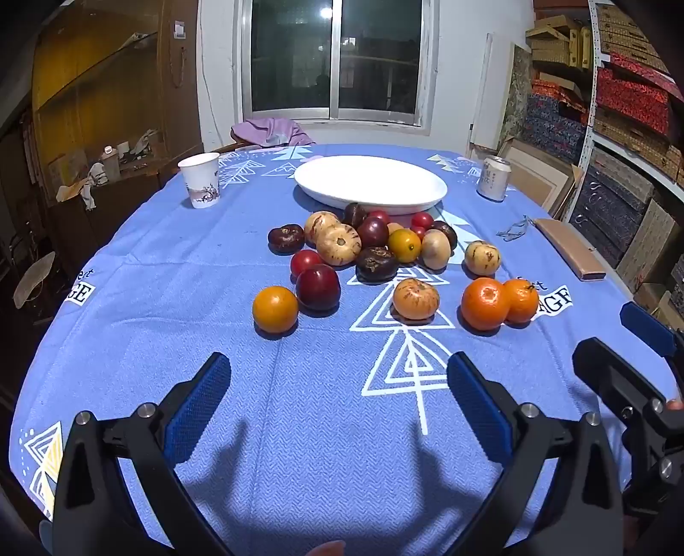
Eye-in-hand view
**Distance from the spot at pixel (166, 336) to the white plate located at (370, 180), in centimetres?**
42.1

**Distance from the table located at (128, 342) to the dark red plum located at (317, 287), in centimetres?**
18.8

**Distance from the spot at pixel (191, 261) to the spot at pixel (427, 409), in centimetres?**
28.6

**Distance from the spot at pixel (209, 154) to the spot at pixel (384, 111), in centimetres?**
139.1

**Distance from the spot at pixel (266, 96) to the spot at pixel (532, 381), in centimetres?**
176.6

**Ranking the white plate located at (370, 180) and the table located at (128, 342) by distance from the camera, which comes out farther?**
white plate

